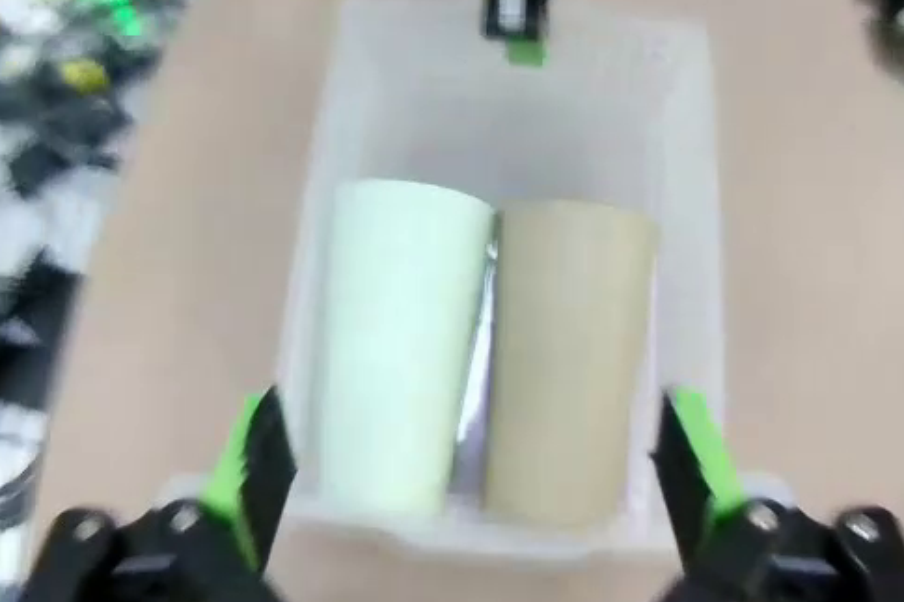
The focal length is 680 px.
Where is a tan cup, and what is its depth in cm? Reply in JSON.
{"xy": [573, 259], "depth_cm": 29.2}
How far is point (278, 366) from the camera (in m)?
0.386
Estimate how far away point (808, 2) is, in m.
0.533
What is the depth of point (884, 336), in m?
0.401
